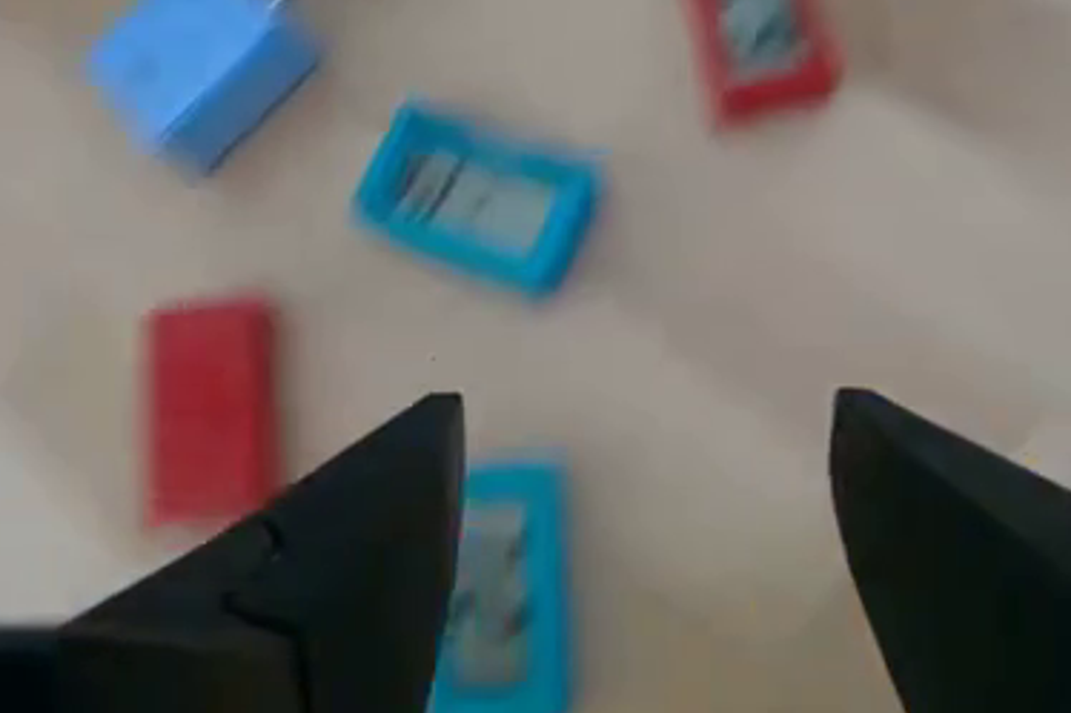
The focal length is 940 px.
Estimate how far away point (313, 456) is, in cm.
26.3
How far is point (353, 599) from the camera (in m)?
0.068
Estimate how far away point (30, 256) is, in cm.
30.2
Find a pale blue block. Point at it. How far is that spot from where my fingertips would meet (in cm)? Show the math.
Where the fingertips would meet: at (659, 432), depth: about 10.9 cm
Pale blue block: at (201, 61), depth: about 27.5 cm
Forward = object depth - fingertip depth = 27.5 - 10.9 = 16.6 cm
Right of the fingertips: about -11.9 cm
Down from the fingertips: about -8.1 cm
Distance = sqrt(forward^2 + right^2 + down^2) = sqrt(16.6^2 + (-11.9)^2 + (-8.1)^2) = 22.0 cm
